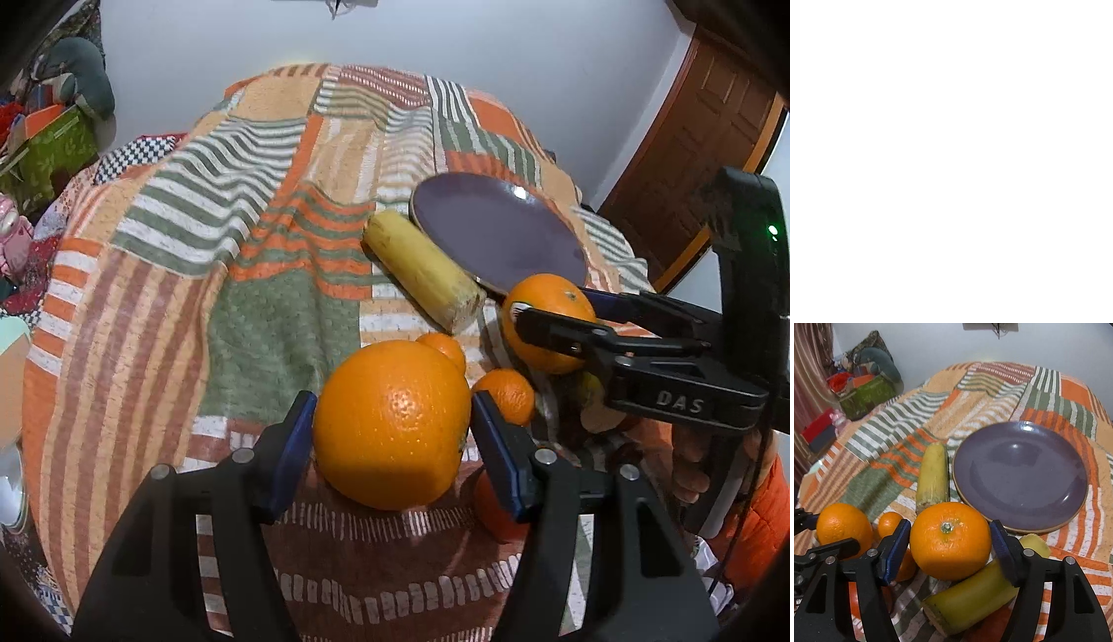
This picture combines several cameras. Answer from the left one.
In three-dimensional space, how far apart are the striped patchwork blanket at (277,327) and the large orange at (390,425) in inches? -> 3.9 inches
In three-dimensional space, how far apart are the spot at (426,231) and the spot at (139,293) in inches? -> 8.9 inches
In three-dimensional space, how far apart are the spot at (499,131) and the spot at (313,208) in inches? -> 17.7 inches
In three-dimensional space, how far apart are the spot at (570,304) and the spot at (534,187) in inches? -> 15.2 inches
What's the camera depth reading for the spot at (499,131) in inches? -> 19.1 inches
